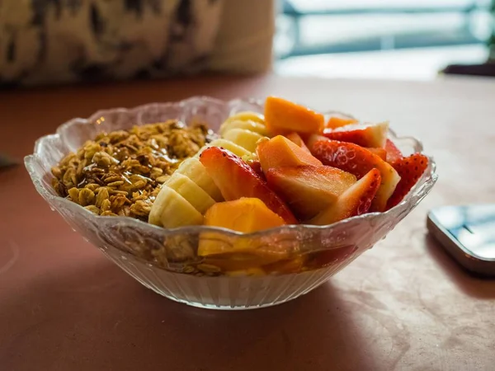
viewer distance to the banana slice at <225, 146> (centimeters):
41.3
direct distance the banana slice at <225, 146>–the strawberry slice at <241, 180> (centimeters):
4.7
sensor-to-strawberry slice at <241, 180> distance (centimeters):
37.0
